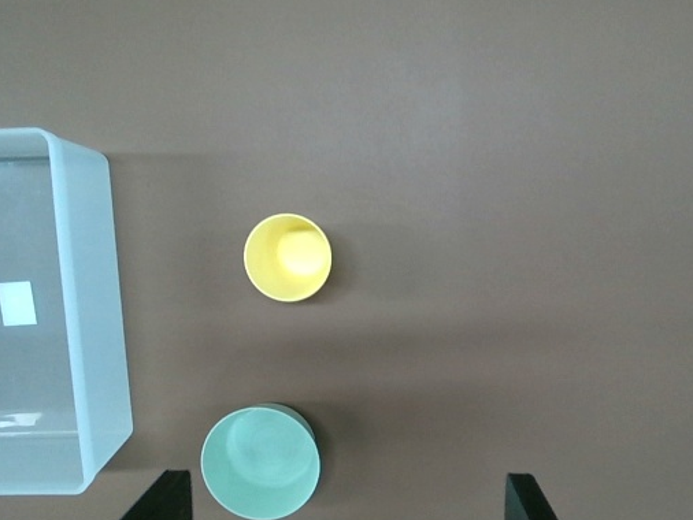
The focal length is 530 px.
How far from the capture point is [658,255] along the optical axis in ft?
1.71

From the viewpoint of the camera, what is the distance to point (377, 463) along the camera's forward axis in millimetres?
577

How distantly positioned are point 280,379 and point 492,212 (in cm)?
28.6

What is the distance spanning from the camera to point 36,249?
22.71 inches

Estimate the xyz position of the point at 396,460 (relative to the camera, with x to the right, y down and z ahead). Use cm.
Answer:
(5.5, 22.2, 57.5)

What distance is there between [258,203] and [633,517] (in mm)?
537

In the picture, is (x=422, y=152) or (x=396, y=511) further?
(x=396, y=511)

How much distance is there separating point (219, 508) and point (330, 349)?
229 millimetres

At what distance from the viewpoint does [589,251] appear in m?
0.53

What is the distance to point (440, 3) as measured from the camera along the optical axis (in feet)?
1.68

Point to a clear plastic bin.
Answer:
(102, 301)

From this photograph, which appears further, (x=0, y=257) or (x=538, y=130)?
(x=0, y=257)

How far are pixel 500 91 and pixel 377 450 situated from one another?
0.40 m

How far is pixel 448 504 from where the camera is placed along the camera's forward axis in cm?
57.5

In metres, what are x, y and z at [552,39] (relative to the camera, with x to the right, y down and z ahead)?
(0.199, -0.214, 0.505)

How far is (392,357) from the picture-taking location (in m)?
0.56

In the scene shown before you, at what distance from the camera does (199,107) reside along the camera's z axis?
1.791 feet

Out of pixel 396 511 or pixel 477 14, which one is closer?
pixel 477 14
